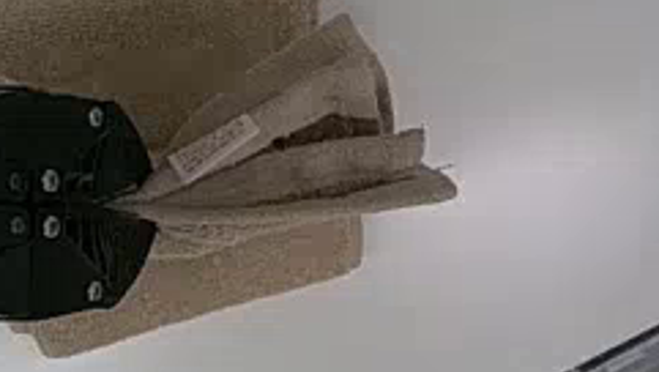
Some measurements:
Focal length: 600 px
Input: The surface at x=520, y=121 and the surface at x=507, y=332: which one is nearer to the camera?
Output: the surface at x=520, y=121
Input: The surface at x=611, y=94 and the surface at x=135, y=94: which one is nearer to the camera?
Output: the surface at x=135, y=94
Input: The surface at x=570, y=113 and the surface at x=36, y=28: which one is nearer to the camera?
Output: the surface at x=36, y=28
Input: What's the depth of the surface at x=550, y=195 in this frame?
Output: 42.2cm
